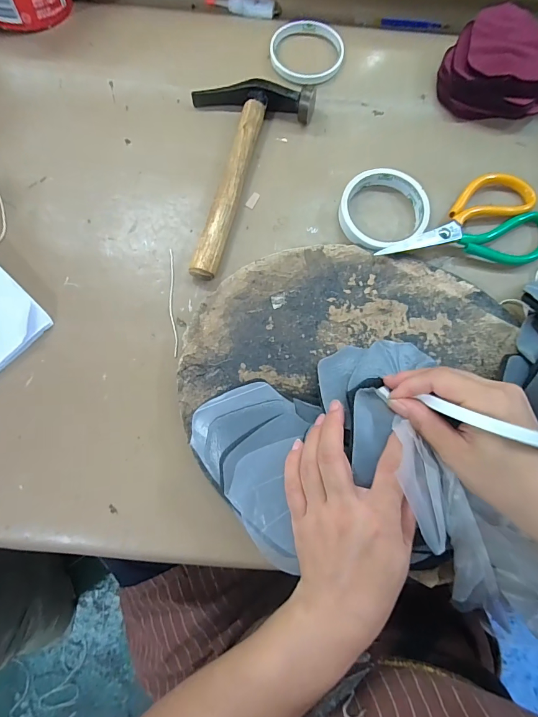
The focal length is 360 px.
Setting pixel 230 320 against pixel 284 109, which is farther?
pixel 284 109

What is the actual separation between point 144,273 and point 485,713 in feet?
1.397

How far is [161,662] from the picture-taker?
1.186 feet

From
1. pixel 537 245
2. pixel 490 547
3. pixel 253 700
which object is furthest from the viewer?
pixel 537 245

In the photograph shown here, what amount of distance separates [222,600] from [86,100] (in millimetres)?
551

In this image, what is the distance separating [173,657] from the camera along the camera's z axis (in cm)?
36.1

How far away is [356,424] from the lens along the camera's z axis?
0.886 ft

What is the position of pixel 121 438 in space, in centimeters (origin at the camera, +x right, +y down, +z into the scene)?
(-13.5, 7.4, 33.0)

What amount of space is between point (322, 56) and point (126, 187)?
26.2 centimetres

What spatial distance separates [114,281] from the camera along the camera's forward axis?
0.362 meters

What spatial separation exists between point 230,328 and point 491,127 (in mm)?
370

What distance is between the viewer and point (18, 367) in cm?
34.0

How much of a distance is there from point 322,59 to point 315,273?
252mm

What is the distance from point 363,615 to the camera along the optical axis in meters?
0.234

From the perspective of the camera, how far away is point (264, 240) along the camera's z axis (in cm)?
37.3

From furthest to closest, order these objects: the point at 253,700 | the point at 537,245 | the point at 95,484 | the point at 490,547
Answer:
the point at 537,245, the point at 95,484, the point at 490,547, the point at 253,700

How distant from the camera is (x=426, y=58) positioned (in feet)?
1.347

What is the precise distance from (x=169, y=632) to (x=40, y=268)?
1.271 feet

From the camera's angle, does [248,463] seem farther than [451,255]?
No

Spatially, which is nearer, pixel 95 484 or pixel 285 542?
pixel 285 542

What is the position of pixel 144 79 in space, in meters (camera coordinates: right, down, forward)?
(-0.140, -0.313, 0.405)

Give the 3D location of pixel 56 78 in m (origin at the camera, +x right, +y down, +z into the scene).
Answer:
(-0.235, -0.309, 0.399)

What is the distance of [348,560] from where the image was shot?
24.1 cm
